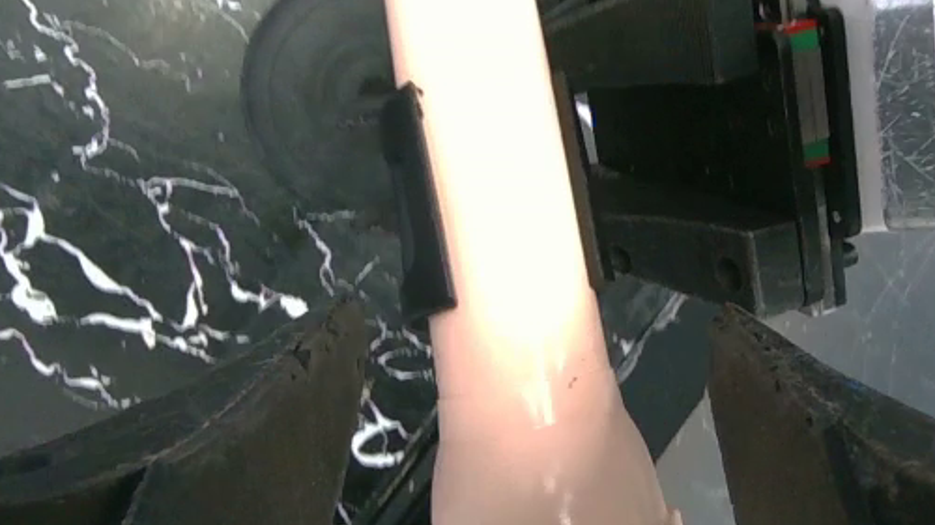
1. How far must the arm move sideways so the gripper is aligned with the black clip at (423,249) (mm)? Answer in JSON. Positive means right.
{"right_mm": -20}
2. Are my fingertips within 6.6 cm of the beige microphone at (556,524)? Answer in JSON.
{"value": true}
